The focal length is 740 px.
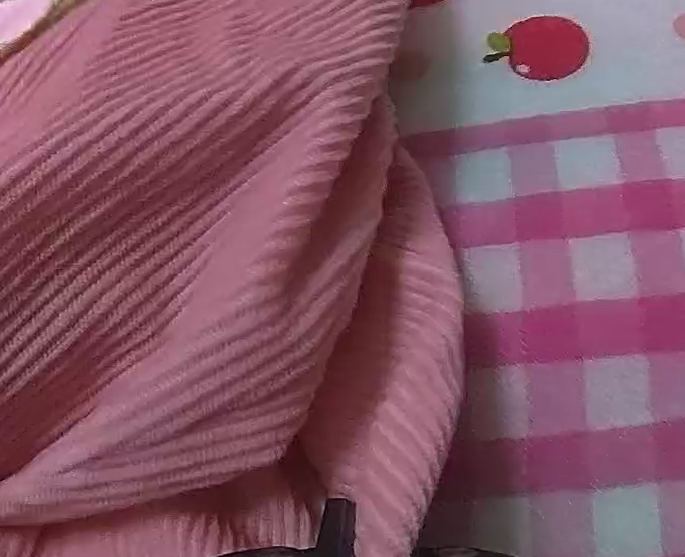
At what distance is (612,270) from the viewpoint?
16.7cm

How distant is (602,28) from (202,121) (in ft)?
0.441

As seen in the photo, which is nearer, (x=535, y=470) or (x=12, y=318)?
(x=12, y=318)

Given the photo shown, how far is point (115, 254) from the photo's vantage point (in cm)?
13.5

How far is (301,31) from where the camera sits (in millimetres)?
149

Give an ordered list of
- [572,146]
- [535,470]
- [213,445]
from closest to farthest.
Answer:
[213,445] → [535,470] → [572,146]

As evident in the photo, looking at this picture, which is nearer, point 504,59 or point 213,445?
point 213,445

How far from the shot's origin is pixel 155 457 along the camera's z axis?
0.117 meters

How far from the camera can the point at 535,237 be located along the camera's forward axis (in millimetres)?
177

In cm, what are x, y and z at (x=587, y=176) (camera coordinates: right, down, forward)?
(6.2, -2.7, 18.3)

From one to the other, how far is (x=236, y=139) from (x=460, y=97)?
0.289 ft

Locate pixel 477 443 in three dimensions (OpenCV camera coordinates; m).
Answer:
(0.028, 0.034, 0.151)

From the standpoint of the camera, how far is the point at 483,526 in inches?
5.55

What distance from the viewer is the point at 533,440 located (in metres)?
0.149

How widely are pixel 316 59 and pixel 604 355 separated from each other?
8.7cm

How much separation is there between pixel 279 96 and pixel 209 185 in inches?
0.87

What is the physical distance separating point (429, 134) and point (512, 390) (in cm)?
7.8

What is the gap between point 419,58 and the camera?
21.8cm

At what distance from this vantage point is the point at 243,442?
11.9 centimetres

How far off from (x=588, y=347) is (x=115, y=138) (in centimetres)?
10.7

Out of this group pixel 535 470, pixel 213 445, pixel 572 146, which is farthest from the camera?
pixel 572 146

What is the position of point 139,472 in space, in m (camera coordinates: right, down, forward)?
(-0.033, 0.031, 0.117)
